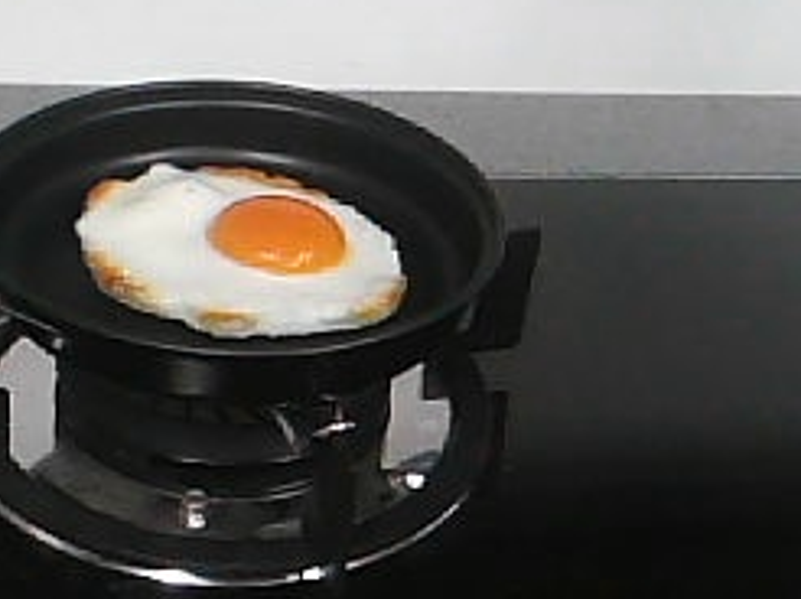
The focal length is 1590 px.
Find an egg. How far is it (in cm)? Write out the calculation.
Location: (236, 252)
Edges: (82, 245), (397, 259)
Apparent span = sqrt((397 - 82)**2 + (259 - 245)**2) = 315 px
True span ~ 9.6 cm
Distance = focal length * true span / apparent span = 1590 * 9.6 / 315 = 48.5 cm
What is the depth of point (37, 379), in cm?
51.5
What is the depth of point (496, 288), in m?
0.546
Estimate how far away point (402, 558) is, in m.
0.483
